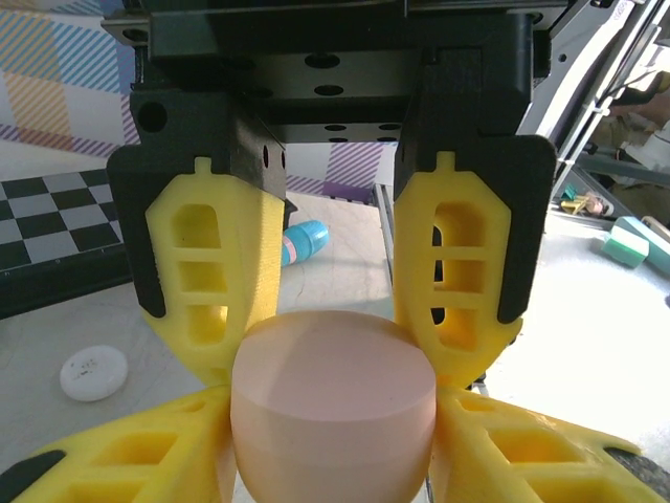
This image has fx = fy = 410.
<question>How distant is the spot at pixel <573, 357> from the charging case at pixel <333, 409> (cm)?</question>
<answer>52.7 cm</answer>
<question>How much is the distance from the white disc at pixel <93, 372> to the spot at pixel <287, 102> (cm)?</question>
<answer>31.9 cm</answer>
<question>What's the straight distance from the spot at pixel <57, 56> over to the spot at pixel <510, 424> (cm)?</question>
<answer>78.0 cm</answer>
<question>Depth-wise, which is further back, the charging case at pixel <333, 409> or the white disc at pixel <93, 372>?</question>
<answer>the white disc</answer>
<question>Determine the distance from the spot at pixel <545, 69> to the spot at pixel <227, 128>. (in cm)</question>
<answer>7.3 cm</answer>
